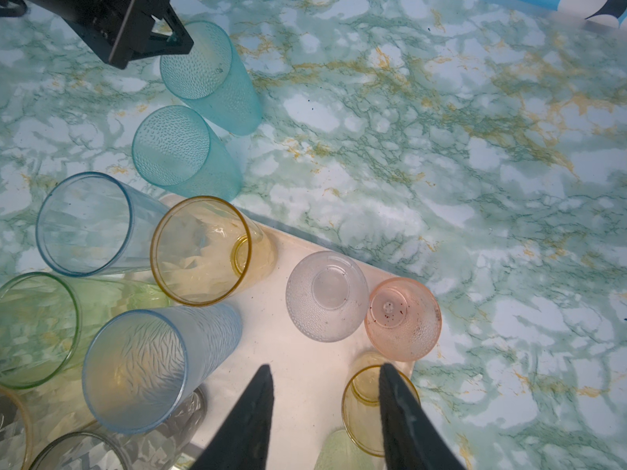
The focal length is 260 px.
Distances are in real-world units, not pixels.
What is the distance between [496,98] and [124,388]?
527mm

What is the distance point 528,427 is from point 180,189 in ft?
1.495

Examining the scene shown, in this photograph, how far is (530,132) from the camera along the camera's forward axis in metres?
0.341

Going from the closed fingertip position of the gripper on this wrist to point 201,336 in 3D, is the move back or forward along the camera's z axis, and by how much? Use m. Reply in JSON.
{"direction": "forward", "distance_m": 0.137}

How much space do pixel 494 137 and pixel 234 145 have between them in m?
0.360

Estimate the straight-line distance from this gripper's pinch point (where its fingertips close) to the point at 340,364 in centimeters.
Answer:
25.3

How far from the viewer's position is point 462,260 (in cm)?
33.0

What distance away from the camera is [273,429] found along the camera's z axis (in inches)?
12.76

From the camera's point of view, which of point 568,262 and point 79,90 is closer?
point 568,262

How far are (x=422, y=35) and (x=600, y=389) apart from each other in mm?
488

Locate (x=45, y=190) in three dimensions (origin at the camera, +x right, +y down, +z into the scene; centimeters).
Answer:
(-38.7, -6.0, 39.8)

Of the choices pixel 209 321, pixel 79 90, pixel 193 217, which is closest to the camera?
pixel 193 217

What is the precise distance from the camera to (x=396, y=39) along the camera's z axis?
1.236 feet

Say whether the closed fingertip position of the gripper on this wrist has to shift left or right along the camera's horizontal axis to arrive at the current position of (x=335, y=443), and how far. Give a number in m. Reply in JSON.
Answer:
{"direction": "right", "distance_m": 0.021}

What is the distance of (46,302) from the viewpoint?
0.246 meters

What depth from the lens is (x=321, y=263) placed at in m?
0.244

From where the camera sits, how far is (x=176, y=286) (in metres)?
0.221

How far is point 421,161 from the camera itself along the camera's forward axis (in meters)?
0.351

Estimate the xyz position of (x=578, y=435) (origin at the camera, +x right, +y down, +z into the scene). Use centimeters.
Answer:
(30.4, 21.8, 29.3)

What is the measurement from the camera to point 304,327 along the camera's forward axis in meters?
0.240

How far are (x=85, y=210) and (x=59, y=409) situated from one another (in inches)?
6.28

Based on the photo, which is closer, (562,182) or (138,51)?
(138,51)

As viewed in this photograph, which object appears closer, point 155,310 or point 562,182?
point 155,310

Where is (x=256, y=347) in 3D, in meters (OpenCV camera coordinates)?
(-0.070, 0.132, 0.338)

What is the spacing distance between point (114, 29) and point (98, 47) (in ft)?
0.067

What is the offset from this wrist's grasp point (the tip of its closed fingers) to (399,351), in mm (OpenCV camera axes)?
(79, 56, 155)

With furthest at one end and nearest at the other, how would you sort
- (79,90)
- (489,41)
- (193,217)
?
(79,90) > (489,41) > (193,217)
